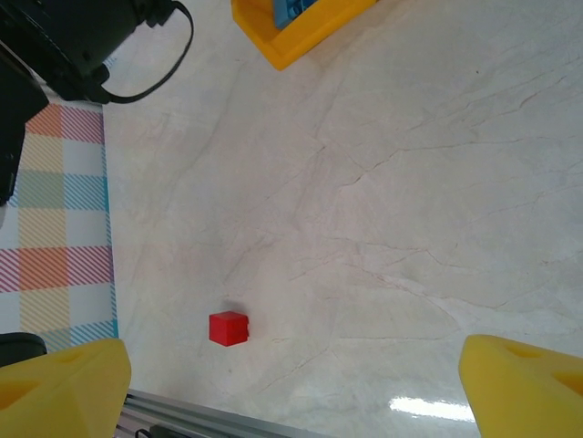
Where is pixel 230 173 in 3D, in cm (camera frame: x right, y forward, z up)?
(-7.6, 47.5, 6.1)

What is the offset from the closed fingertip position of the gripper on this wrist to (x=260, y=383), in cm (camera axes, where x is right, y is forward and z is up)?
(-3.3, 33.2, -15.9)

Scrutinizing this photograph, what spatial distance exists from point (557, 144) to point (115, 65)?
2.813ft

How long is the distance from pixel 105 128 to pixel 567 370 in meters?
0.945

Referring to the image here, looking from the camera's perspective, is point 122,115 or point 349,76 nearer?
point 349,76

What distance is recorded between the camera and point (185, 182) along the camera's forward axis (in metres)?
0.560

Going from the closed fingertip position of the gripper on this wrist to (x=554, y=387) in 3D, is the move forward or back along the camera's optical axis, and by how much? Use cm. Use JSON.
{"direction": "back", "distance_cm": 2.9}

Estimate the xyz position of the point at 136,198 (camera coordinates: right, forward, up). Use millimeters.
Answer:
(-297, 701, 43)

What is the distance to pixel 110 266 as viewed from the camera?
2.785 ft

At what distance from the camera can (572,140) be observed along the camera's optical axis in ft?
0.716

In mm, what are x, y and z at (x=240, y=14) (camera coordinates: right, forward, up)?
(-45, 339, 197)

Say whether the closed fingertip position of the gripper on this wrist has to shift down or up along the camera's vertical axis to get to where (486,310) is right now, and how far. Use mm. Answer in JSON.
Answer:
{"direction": "down", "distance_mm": 29}

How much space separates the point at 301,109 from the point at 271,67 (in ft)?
0.260

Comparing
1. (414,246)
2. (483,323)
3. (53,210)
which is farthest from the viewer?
(53,210)

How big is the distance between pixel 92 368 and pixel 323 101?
0.331 meters

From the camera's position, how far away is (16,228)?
2.422 ft

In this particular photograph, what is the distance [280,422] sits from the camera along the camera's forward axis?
1.314 ft

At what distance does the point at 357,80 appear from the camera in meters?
0.332

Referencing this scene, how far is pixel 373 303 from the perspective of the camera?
317mm

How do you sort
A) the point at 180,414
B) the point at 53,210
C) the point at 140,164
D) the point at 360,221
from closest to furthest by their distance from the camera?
the point at 360,221 < the point at 180,414 < the point at 140,164 < the point at 53,210

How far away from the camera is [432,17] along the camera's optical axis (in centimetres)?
28.2

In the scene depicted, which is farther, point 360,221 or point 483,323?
point 360,221

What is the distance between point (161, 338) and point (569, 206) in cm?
59.5

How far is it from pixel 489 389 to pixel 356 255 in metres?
0.250

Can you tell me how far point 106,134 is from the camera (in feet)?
2.742

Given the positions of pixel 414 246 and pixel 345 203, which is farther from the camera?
pixel 345 203

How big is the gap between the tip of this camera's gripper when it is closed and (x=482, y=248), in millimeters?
213
